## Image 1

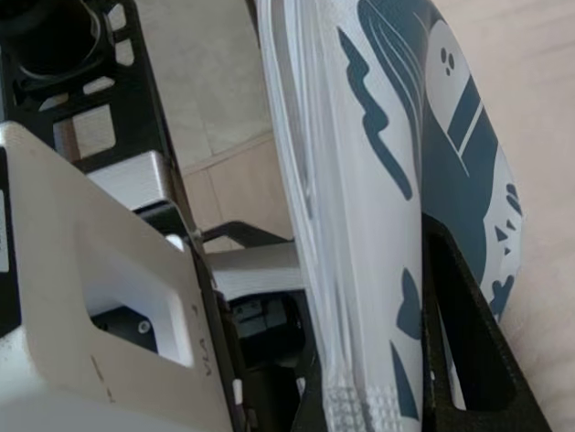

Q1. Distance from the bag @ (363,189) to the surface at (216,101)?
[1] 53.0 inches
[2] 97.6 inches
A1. 1

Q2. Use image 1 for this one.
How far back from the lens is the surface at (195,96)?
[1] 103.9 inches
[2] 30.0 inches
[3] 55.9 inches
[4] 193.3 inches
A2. 3

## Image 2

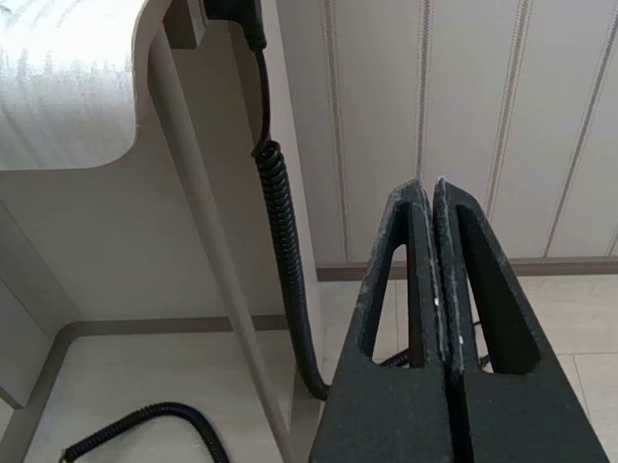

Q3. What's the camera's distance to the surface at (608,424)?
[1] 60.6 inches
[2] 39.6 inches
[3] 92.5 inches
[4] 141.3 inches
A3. 2

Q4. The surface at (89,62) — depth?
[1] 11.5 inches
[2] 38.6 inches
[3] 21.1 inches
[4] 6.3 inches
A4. 1

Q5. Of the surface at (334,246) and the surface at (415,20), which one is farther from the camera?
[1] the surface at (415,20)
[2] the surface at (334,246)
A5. 2

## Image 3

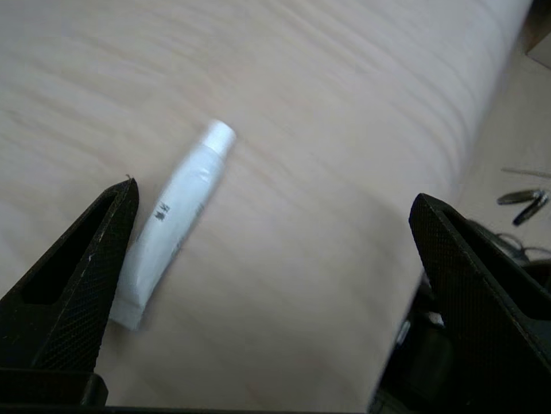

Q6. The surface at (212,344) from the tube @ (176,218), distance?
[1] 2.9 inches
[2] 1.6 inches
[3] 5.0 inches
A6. 2

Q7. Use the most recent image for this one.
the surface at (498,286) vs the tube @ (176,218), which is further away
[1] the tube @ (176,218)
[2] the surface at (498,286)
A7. 1

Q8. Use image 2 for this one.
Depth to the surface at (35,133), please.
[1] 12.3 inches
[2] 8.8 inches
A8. 1

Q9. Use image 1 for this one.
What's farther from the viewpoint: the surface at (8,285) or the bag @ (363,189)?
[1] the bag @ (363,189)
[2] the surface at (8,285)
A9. 2

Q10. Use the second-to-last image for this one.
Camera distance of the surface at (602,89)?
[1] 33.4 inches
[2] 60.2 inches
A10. 1

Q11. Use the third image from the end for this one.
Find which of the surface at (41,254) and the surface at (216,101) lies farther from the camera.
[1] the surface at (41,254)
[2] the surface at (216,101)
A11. 2

